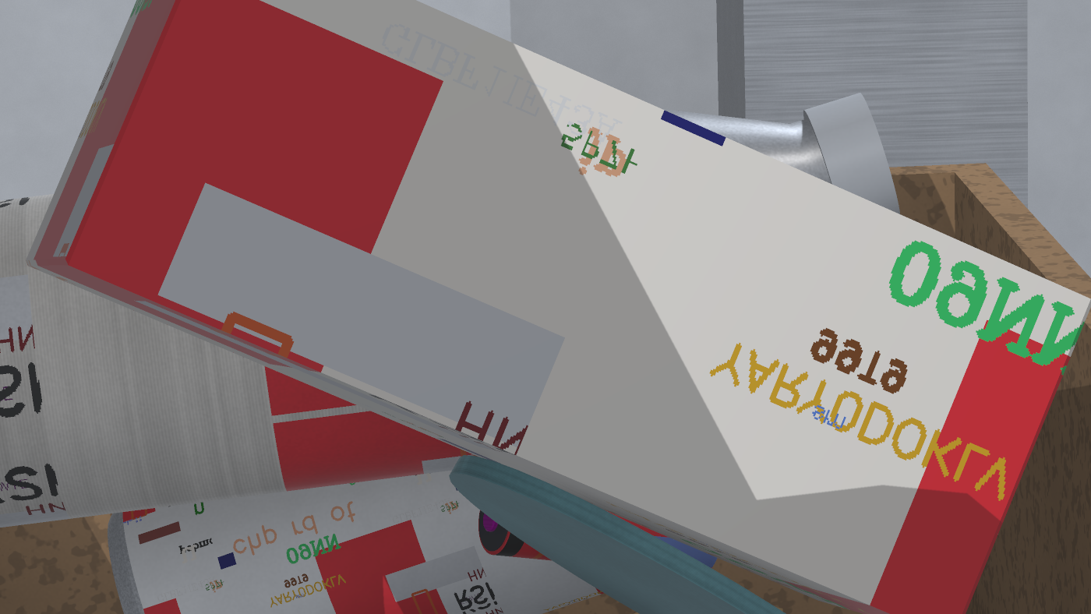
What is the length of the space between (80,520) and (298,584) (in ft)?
0.42

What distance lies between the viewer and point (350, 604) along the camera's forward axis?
0.92 m

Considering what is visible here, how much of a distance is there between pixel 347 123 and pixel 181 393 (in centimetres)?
14.1

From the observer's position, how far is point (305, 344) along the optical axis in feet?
2.42

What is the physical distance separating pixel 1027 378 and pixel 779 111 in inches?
63.92

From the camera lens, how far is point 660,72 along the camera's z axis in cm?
309.0

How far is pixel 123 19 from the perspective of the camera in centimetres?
307.1

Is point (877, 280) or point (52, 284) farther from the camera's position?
point (52, 284)

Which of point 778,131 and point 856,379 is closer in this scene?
point 856,379

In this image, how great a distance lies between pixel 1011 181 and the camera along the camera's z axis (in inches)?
93.96

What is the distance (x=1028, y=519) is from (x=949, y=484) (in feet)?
0.66

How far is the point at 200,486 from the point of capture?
88.1cm

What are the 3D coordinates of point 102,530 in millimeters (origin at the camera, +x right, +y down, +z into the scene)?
(-104, 53, 1034)

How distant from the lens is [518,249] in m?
0.74

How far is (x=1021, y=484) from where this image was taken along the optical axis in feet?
3.16

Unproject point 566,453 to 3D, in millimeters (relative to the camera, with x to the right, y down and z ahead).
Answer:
(4, 25, 745)

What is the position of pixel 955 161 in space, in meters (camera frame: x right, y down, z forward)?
(0.222, -0.079, 2.384)

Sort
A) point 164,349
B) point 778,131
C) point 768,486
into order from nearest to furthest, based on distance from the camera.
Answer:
point 768,486
point 164,349
point 778,131

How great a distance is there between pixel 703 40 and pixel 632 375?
92.46 inches

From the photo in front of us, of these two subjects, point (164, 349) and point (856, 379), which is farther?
point (164, 349)

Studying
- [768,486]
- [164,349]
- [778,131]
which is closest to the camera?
[768,486]

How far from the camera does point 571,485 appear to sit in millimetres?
777

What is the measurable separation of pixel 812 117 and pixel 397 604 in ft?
0.47
